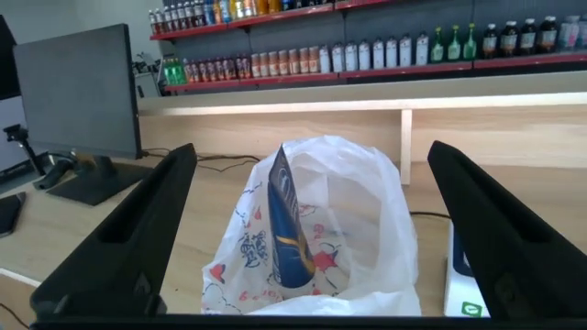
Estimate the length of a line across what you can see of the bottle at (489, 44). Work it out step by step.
Physical size ≈ 20.0 cm
Edges: (488, 59), (491, 24)
Apparent size = √((491 - 488)² + (59 - 24)²) = 35 px
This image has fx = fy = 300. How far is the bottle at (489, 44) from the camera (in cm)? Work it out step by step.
Distance from the camera = focal length · physical size / apparent size = 300 · 20.0 / 35 = 171.4 cm
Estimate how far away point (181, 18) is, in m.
2.426
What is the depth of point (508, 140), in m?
0.608
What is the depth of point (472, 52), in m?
1.838
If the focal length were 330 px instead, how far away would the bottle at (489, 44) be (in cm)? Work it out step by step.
Distance from the camera = focal length · physical size / apparent size = 330 · 20.0 / 35 = 188.6 cm
